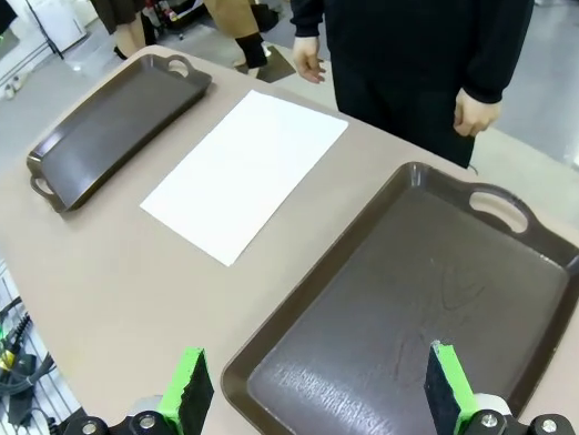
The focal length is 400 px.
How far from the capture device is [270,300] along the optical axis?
49.0 cm

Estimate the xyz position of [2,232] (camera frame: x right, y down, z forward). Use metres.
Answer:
(-0.604, 0.024, 0.690)

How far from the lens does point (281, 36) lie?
257.9 cm

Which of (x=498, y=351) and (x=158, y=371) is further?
(x=158, y=371)

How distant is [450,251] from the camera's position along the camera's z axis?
46.7cm

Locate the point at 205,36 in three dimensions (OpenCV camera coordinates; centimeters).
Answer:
(-63.4, -134.5, 273.1)

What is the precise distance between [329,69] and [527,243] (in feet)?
6.50

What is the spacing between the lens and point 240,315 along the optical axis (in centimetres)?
48.6

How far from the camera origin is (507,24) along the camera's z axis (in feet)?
1.71

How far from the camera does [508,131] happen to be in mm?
1704

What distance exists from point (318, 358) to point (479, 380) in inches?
7.15

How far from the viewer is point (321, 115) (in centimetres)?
65.4

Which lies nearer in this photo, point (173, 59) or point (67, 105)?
point (173, 59)

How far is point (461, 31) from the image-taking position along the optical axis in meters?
0.60

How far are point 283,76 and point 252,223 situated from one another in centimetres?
188.2

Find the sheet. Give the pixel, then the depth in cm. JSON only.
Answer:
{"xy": [245, 170], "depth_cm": 62.0}

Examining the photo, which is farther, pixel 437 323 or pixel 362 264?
pixel 362 264

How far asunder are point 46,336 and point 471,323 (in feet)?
1.99
